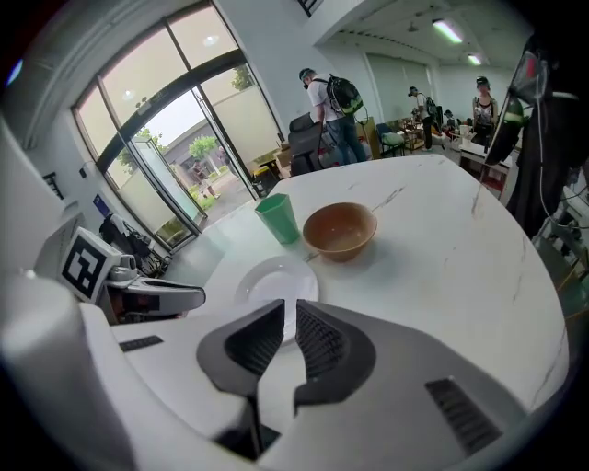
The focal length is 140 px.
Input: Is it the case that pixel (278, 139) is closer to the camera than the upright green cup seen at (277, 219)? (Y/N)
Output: N.
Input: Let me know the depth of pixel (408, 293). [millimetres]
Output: Estimated at 139 millimetres.
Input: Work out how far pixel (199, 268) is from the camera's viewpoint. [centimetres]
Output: Somewhere near 182.9 centimetres.
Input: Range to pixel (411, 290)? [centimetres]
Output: Around 14.0 centimetres.
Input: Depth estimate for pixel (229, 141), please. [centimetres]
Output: Close to 206.3 centimetres.
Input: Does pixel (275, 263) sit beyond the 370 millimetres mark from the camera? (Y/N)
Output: N.
